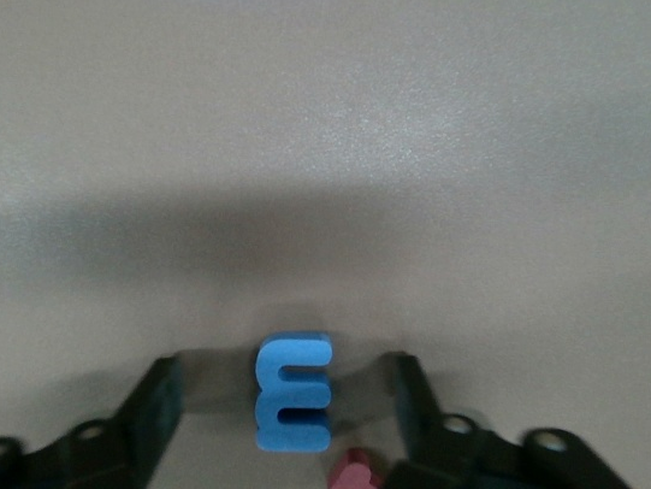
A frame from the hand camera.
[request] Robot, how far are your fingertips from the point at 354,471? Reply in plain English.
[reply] Estimated at 3.8cm.
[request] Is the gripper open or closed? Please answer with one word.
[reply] Open
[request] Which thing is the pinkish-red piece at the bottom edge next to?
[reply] The pinkish-red piece is next to the black gripper finger on the right.
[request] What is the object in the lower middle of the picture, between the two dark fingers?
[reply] It is a blue letter that looks like a lowercase m turned on its side.
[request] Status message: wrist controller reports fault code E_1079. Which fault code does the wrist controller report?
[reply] The wrist controller reports fault code E_1079.
